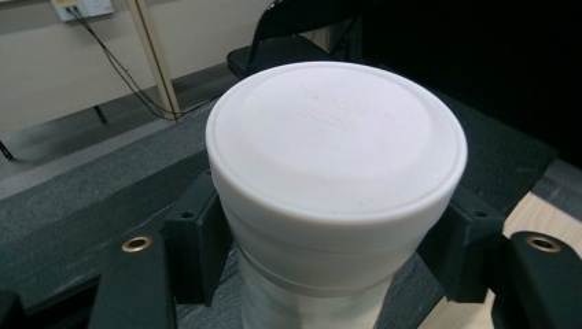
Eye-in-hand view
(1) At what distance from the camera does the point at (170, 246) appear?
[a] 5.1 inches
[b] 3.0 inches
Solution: [b]
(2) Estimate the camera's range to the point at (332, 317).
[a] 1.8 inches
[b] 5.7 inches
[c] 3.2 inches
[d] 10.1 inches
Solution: [c]
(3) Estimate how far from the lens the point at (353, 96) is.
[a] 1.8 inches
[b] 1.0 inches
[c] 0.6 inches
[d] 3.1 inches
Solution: [d]
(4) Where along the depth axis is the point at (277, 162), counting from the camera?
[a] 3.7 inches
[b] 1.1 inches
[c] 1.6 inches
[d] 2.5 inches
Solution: [d]
